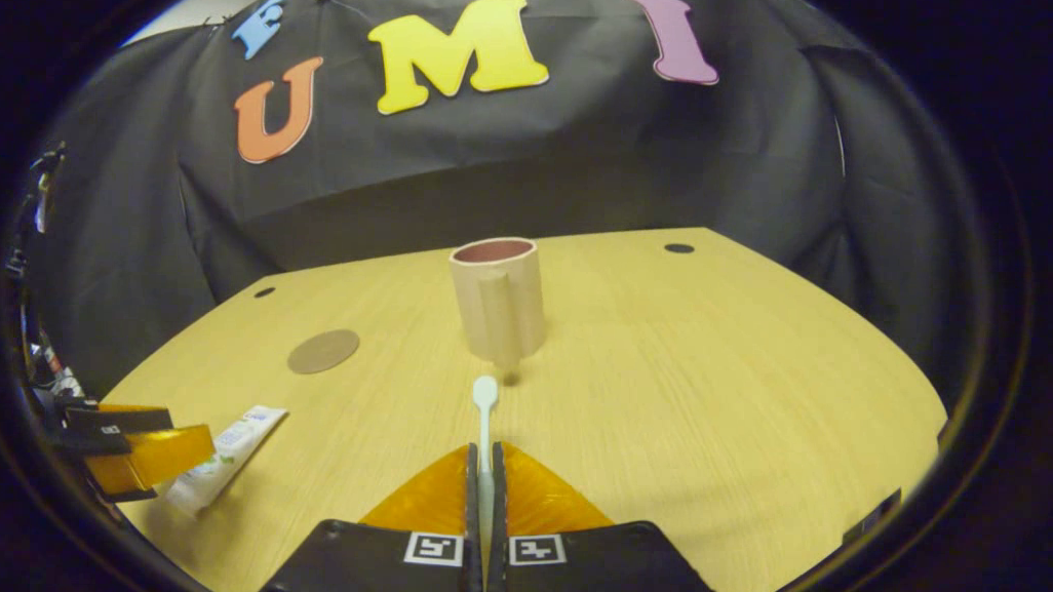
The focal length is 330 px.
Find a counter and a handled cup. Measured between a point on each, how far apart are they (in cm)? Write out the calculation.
Counter: pixel (704, 388), depth ~ 21.5 cm
Handled cup: pixel (499, 298), depth ~ 24.1 cm
Difference in the image plane ~ 18.3 cm
Depth difference = 24.1 - 21.5 = 2.6 cm
Straight-line distance = sqrt(difference in the image plane**2 + depth difference**2) = sqrt(18.3**2 + 2.6**2) = 18.5 cm
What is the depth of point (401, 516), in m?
0.083
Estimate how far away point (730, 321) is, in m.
0.289
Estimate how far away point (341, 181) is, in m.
0.610
